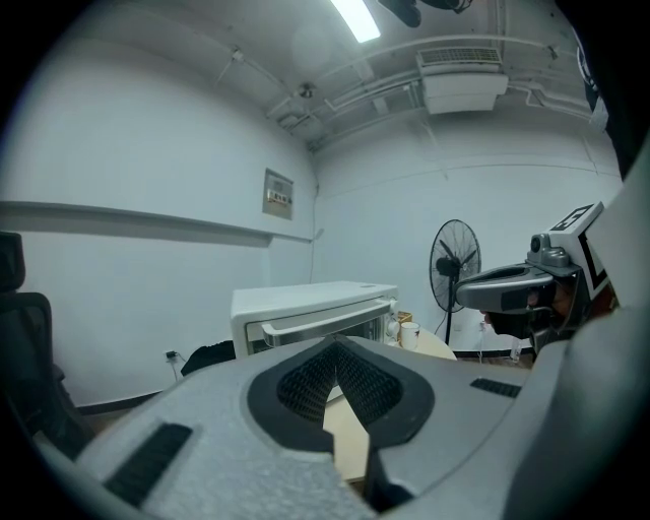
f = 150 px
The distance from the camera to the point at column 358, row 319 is twenty-eight centimetres.
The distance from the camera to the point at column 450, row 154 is one hundred thirty-one centimetres.
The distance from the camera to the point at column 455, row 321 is one hundred thirty-three centimetres.
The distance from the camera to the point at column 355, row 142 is one hundred ninety-seven centimetres.
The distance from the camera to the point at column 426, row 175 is one hundred forty-nine centimetres.
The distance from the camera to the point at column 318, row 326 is twenty-three centimetres.
